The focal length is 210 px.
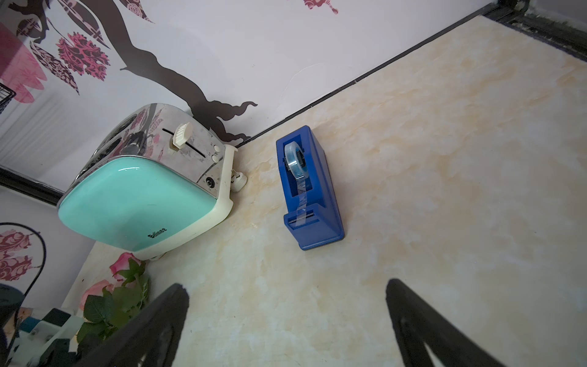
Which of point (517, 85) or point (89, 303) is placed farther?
point (89, 303)

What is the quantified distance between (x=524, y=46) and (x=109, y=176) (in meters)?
0.59

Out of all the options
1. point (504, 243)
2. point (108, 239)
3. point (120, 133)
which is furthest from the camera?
point (108, 239)

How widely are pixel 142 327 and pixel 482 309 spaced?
0.24m

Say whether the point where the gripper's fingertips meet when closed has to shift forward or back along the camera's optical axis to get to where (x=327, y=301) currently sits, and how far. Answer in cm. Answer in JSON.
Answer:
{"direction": "forward", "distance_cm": 14.1}

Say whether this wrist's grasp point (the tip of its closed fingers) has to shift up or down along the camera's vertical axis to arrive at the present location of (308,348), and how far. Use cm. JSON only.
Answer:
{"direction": "down", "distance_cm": 12.2}

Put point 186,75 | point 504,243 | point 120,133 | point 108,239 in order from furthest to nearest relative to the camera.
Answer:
point 186,75, point 108,239, point 120,133, point 504,243

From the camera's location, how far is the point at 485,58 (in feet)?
0.97

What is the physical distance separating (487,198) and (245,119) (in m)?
0.47

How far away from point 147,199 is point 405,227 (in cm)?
36.1

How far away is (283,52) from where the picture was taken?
426 mm

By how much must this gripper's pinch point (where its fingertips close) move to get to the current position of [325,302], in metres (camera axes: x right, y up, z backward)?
(0.045, -0.085, -0.142)

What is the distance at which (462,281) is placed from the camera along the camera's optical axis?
0.614ft

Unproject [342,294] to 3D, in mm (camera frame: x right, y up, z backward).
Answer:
(64, -125, -232)

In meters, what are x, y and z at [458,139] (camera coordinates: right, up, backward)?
(0.214, 0.043, -0.254)

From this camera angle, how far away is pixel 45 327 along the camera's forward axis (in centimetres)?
27.3

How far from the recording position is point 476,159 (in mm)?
232

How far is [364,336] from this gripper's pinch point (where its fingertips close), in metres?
0.16

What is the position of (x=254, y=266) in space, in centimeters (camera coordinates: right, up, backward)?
(-4.9, -12.7, -31.4)

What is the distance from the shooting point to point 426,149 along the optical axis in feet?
0.88

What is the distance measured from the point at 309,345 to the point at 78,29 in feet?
1.98

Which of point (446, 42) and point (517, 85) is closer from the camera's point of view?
point (517, 85)

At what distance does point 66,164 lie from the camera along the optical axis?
23.55 inches

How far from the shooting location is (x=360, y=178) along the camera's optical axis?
0.30 m

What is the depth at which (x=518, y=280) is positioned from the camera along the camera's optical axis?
0.17 meters

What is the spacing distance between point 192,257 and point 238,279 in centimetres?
13.5

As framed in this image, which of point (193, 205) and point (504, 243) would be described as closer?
point (504, 243)
